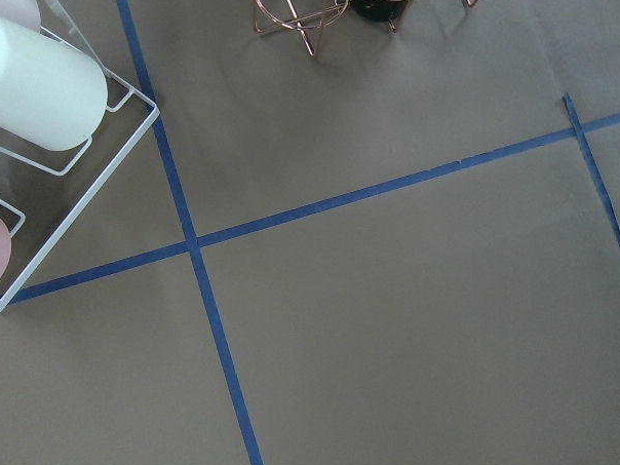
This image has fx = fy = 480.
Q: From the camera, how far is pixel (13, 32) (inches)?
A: Depth: 11.4 inches.
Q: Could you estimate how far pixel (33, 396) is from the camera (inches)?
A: Looks like 15.8 inches.
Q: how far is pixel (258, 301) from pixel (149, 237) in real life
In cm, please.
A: Around 11.3 centimetres, point to point.
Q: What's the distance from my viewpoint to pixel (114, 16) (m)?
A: Estimated at 0.456 metres.
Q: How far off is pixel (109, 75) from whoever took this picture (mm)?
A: 442 millimetres from the camera.
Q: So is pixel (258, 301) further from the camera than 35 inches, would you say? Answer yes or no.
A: no
